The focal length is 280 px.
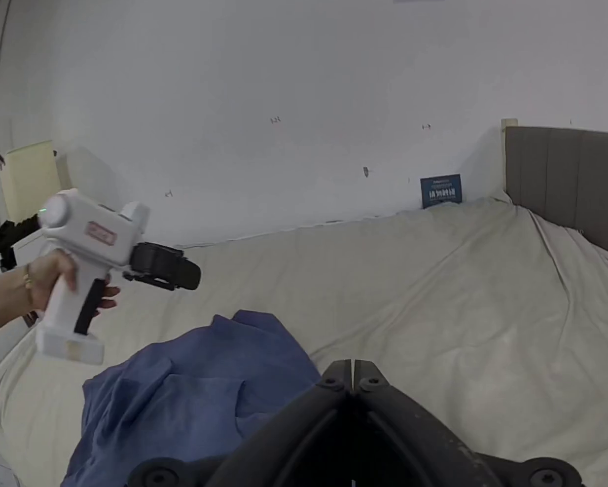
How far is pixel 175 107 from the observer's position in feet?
3.81

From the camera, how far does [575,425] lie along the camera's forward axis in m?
0.17

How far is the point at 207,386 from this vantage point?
0.42 metres

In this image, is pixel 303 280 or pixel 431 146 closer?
pixel 303 280

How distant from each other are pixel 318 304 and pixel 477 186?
0.91 metres

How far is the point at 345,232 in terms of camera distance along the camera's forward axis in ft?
3.17

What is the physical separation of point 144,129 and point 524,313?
1.64 m

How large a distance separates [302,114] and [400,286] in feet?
2.72

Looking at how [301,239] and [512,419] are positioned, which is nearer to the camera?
[512,419]

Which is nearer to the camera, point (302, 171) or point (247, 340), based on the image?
point (247, 340)

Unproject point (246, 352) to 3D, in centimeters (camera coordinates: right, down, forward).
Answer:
(-10.9, 19.4, 48.1)

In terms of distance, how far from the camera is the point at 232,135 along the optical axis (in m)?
1.16

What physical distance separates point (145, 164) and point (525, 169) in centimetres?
168.9

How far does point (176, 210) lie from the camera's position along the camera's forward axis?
1356 mm

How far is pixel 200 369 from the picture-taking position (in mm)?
466

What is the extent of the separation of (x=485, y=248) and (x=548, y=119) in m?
0.87

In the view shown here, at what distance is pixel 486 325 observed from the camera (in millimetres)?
377

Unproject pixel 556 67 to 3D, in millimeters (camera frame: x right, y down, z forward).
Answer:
(1072, -808, 711)

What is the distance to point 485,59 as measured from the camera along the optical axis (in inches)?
31.88

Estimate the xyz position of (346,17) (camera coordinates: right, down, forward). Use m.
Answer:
(0.126, -0.906, 0.878)

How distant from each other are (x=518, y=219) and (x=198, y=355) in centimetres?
90.7

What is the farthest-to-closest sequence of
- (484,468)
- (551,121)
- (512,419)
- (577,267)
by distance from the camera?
(551,121) > (577,267) > (512,419) > (484,468)

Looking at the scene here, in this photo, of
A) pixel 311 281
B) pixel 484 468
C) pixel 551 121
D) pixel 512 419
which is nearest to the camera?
pixel 484 468
